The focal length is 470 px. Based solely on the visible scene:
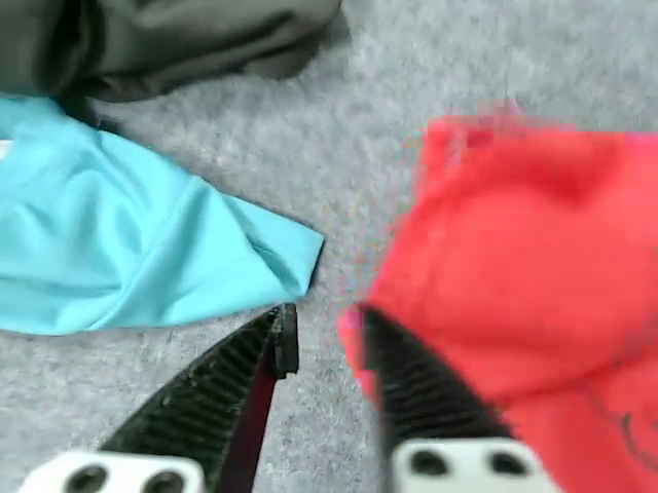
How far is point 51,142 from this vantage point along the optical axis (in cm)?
18.3

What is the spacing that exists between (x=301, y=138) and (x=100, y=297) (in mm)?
105

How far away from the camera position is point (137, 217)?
185 mm

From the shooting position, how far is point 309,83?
202mm

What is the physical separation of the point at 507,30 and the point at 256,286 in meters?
0.156

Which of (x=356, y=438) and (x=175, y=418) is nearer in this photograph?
(x=175, y=418)

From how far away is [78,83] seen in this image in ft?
0.619

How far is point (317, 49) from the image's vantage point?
0.202 metres

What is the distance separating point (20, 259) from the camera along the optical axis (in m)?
0.178

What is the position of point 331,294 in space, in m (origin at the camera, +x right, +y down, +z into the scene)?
(0.006, 0.023, 0.203)

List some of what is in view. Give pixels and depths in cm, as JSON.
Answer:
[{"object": "cyan shirt", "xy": [123, 248], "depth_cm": 18.3}]

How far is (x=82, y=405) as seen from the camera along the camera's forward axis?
0.668 ft

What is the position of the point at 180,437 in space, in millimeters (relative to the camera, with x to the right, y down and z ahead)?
(-24, 34, 82)

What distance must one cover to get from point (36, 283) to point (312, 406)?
0.122 metres

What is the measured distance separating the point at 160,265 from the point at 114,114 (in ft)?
0.232

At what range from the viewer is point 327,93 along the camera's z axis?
20.2 cm

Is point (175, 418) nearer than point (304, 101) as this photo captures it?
Yes
